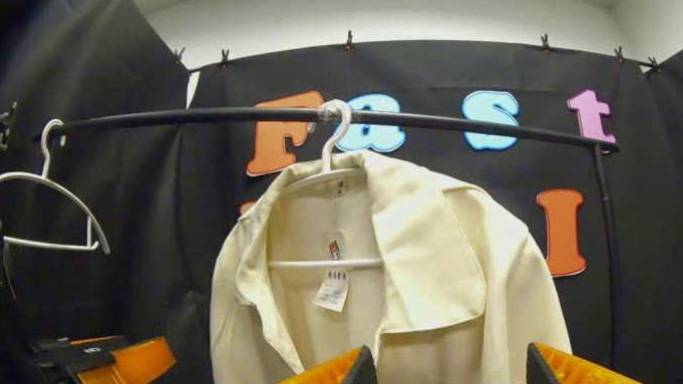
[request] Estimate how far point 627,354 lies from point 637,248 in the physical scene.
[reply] ~0.458 metres
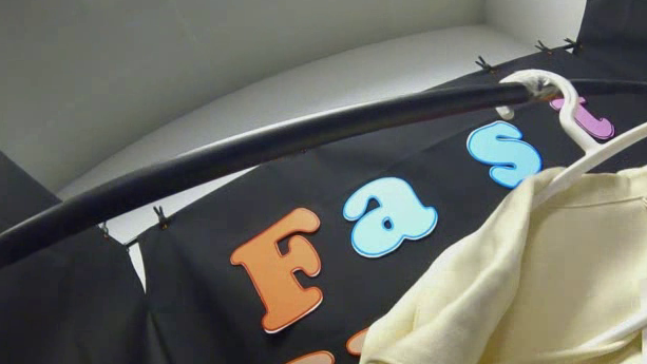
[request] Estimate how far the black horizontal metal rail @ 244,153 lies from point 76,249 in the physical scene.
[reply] ~0.909 metres
